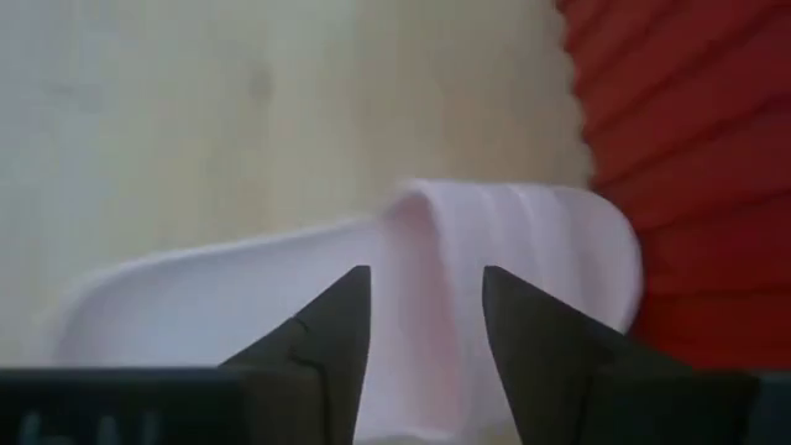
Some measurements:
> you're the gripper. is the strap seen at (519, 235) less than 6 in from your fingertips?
yes
